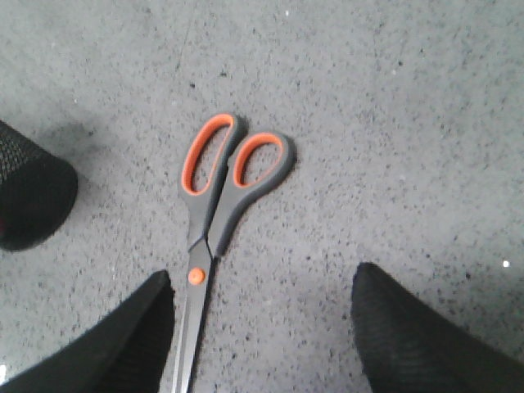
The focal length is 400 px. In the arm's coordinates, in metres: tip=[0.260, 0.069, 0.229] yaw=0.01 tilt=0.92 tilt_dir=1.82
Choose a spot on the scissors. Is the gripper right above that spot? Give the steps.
Scissors: at (215, 213)
Spot straight below the gripper: (334, 351)
Gap right in the image ≈ -0.064 m
Gap up in the image ≈ 0.086 m
Image right, in the arm's axes = (cos(yaw), sin(yaw)) = (cos(0.01), sin(0.01)) = (1.000, 0.010)
Image up, in the arm's axes = (-sin(yaw), cos(yaw)) = (-0.010, 1.000)
Move = gap right * image right + gap up * image up = -0.064 * (1.000, 0.010) + 0.086 * (-0.010, 1.000) = (-0.065, 0.085) m
Goal = tip + move = (0.260, 0.069) + (-0.065, 0.085) = (0.195, 0.154) m
Length of the move = sqrt((-0.065)^2 + 0.085^2) = 0.107 m
Lined up (within 0.02 m)? 0.107 >= 0.02, so no
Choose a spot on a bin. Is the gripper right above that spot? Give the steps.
Bin: at (29, 197)
Spot straight below the gripper: (334, 351)
Gap right in the image ≈ -0.200 m
Gap up in the image ≈ 0.113 m
Image right, in the arm's axes = (cos(yaw), sin(yaw)) = (cos(0.01), sin(0.01)) = (1.000, 0.010)
Image up, in the arm's axes = (-sin(yaw), cos(yaw)) = (-0.010, 1.000)
Move = gap right * image right + gap up * image up = -0.200 * (1.000, 0.010) + 0.113 * (-0.010, 1.000) = (-0.201, 0.111) m
Goal = tip + move = (0.260, 0.069) + (-0.201, 0.111) = (0.059, 0.180) m
Length of the move = sqrt((-0.201)^2 + 0.111^2) = 0.230 m
Lined up (within 0.02 m)? 0.230 >= 0.02, so no
